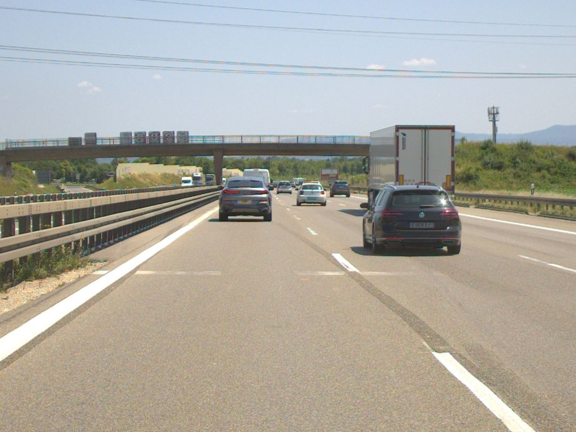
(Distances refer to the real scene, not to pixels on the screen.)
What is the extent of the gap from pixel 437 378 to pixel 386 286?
9631 mm

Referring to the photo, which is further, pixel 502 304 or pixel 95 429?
pixel 502 304

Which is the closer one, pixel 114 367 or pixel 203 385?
pixel 203 385

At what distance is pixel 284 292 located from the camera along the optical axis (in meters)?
19.8

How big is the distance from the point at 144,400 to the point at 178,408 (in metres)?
0.35

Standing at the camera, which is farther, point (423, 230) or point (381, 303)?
point (423, 230)

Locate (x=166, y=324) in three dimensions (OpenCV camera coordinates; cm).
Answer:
(-125, 111, 1570)

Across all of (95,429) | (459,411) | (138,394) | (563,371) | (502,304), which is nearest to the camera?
(95,429)

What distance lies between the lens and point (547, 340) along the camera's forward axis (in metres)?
14.4

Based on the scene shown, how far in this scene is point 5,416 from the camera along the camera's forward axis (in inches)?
384

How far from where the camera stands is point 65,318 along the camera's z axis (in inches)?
655

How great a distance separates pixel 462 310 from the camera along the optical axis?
17.5m

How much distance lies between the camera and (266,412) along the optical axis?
990cm

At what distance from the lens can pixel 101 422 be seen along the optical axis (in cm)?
955

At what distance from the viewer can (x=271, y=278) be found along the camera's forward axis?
23013 mm

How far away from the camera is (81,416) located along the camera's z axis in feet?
32.1

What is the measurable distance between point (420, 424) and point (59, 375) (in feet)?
10.9

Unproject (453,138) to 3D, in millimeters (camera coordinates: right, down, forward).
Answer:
(7085, -3297, 65521)

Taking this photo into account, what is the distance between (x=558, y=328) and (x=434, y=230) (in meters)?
14.1

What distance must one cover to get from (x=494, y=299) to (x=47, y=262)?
746cm

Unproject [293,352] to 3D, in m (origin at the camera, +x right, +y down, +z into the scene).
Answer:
(0.05, 1.18, 13.27)

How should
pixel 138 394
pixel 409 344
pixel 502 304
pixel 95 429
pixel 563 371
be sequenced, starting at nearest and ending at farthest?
pixel 95 429 < pixel 138 394 < pixel 563 371 < pixel 409 344 < pixel 502 304

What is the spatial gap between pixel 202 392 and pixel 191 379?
717 mm
